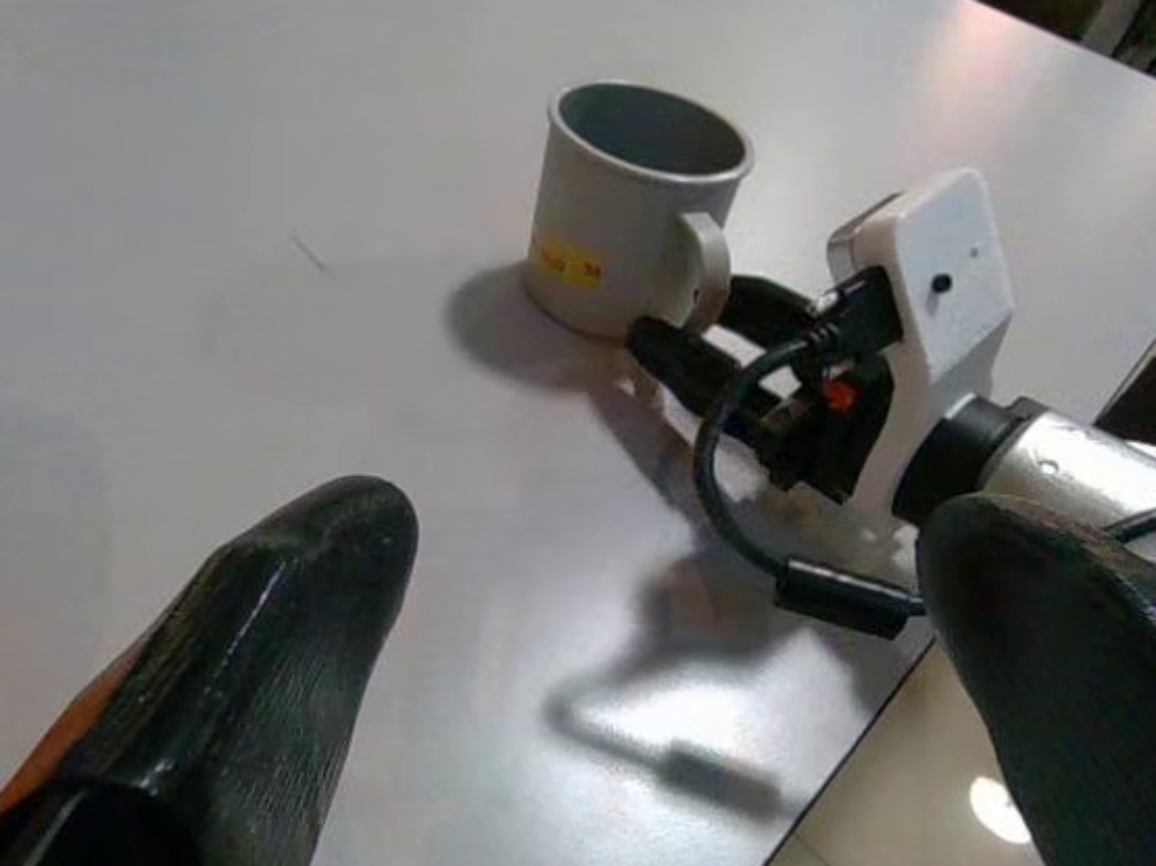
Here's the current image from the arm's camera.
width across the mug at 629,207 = 7 cm
